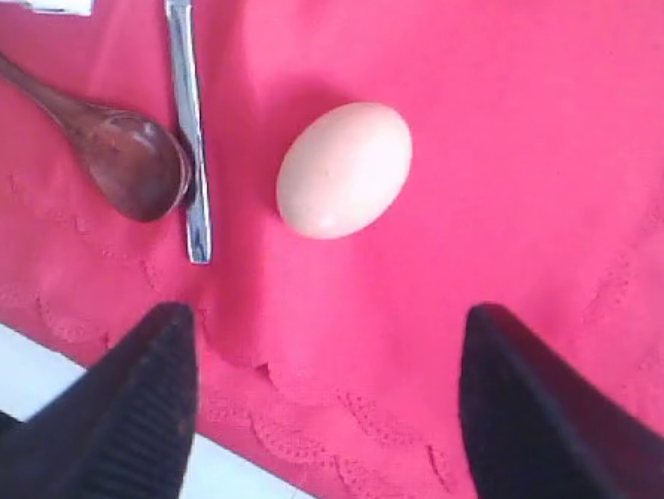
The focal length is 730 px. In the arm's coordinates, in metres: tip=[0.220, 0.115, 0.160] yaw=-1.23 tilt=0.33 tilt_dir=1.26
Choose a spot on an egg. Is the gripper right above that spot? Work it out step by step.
Egg: pixel (344, 173)
Where the gripper would land: (439, 176)
Error right in the image ≈ -0.030 m
Error up in the image ≈ 0.005 m
Image right, in the arm's axes = (cos(yaw), sin(yaw)) = (cos(-1.23), sin(-1.23)) = (0.334, -0.942)
Image up, in the arm's axes = (-sin(yaw), cos(yaw)) = (0.942, 0.334)
Move = error right × image right + error up × image up = -0.030 × (0.334, -0.942) + 0.005 × (0.942, 0.334) = (-0.005, 0.030) m
Goal = tip + move = (0.220, 0.115) + (-0.005, 0.030) = (0.215, 0.145) m
Length of the move = √((-0.005)² + 0.030²) = 0.030 m
Lined up (within 0.02 m)? 0.030 ≥ 0.02, so no
